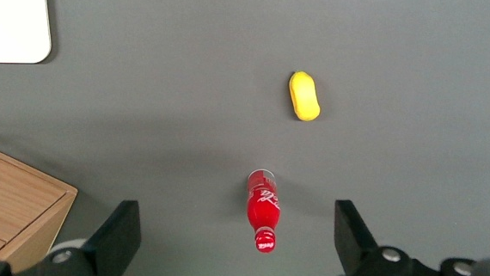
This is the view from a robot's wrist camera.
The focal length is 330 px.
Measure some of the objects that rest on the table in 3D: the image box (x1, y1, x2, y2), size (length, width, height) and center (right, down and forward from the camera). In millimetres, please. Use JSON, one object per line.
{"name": "red soda bottle", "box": [247, 169, 280, 253], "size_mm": [47, 38, 192], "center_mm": [28, 102, 555]}
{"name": "yellow toy", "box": [289, 71, 321, 121], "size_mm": [83, 42, 44], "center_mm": [100, -75, 573]}

